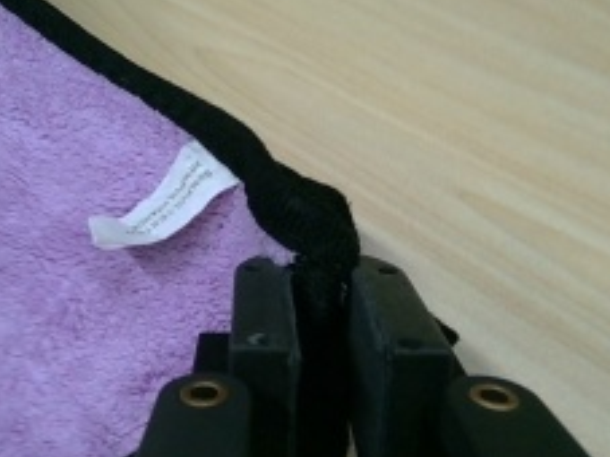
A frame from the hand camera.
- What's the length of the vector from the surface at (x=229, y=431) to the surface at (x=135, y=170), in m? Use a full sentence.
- The segment joining the surface at (x=229, y=431) and the surface at (x=135, y=170) has a length of 0.110 m.
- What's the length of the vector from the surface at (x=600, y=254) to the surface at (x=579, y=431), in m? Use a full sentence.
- The segment joining the surface at (x=600, y=254) and the surface at (x=579, y=431) has a length of 0.045 m.
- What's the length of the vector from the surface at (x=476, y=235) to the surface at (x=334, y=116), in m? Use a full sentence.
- The segment joining the surface at (x=476, y=235) and the surface at (x=334, y=116) has a length of 0.055 m.
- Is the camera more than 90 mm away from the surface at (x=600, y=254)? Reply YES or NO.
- YES
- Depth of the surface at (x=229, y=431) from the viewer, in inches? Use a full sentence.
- The range from the camera to the surface at (x=229, y=431) is 2.3 in.
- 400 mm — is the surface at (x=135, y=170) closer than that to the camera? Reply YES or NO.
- YES
